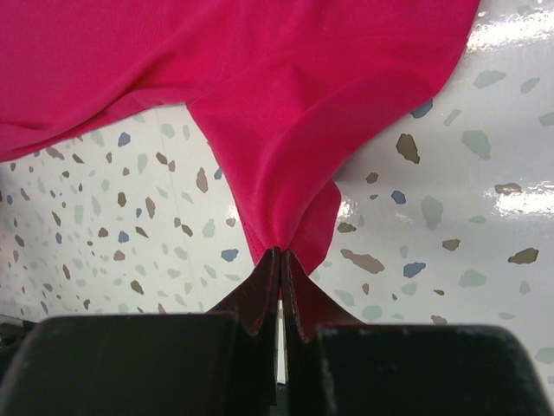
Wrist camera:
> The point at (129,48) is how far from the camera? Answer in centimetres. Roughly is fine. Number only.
28
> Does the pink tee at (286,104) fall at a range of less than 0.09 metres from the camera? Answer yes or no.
no
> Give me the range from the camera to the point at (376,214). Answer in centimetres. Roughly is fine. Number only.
23
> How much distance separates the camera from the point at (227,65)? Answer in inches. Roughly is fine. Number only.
9
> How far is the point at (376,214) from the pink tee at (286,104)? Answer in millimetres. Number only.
92
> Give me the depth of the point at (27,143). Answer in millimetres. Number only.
366
